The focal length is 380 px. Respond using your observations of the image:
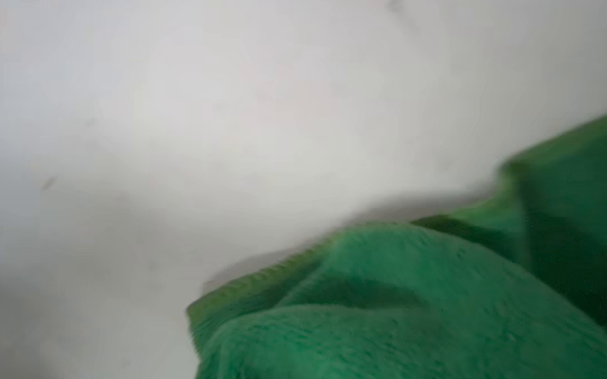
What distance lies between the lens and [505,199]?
0.101 m

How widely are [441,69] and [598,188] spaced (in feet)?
0.177

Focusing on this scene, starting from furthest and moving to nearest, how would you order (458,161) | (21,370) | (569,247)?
(21,370) → (458,161) → (569,247)

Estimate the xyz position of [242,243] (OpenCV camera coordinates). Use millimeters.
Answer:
(-21, 17, 128)

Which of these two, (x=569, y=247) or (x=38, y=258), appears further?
(x=38, y=258)

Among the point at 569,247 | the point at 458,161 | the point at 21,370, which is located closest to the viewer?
the point at 569,247

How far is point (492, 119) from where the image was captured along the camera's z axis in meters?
0.117

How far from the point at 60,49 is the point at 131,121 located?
5.8cm

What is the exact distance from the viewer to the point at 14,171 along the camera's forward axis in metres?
0.163

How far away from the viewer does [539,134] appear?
0.371 feet

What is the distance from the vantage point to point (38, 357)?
13.9 centimetres

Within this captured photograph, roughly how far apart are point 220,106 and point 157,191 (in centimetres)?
3.8

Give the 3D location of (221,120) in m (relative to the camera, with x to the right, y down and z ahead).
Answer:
(-0.031, -0.024, 0.141)

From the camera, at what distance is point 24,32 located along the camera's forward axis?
0.182m

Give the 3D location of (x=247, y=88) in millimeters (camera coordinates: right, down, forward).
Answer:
(-21, -35, 141)

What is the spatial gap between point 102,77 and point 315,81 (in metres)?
0.095

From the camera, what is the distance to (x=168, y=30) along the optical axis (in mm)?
158

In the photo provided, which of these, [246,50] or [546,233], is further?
[246,50]

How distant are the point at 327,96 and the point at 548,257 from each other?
0.259 feet

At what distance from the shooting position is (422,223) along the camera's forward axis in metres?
0.106

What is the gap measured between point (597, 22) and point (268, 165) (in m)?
0.107

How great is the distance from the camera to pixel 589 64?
0.114 meters

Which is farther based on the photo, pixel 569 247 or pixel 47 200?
pixel 47 200
